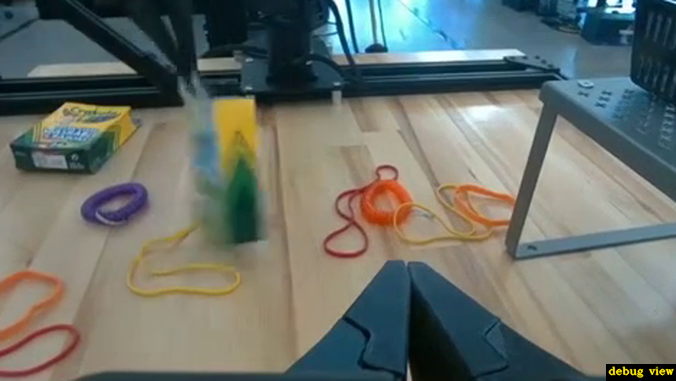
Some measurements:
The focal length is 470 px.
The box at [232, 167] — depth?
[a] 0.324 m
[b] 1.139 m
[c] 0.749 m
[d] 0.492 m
[a]
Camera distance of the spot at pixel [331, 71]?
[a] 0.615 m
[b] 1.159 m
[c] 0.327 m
[a]
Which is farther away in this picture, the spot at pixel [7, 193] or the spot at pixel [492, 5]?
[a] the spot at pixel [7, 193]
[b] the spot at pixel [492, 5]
[b]
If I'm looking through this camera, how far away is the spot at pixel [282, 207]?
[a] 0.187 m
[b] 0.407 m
[b]
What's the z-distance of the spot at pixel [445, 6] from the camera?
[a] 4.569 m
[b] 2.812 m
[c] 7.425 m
[a]
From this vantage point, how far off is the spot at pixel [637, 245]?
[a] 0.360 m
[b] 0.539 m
[a]
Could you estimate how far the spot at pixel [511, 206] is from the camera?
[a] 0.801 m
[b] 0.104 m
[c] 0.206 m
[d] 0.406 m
[d]
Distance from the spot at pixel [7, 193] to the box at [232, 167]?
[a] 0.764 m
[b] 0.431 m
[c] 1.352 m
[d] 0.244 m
[d]
